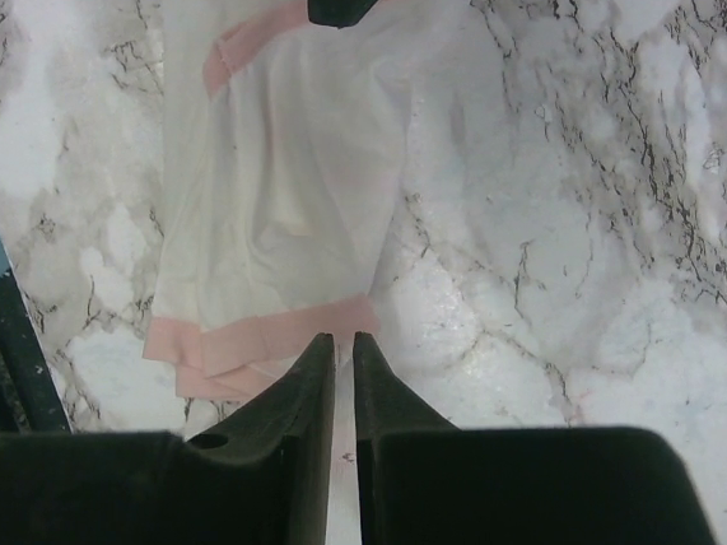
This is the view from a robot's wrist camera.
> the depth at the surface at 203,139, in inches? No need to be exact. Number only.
7
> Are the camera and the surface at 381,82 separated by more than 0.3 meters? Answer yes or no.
No
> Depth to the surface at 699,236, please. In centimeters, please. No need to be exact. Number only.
19
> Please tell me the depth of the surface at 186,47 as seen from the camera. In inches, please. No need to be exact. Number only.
7
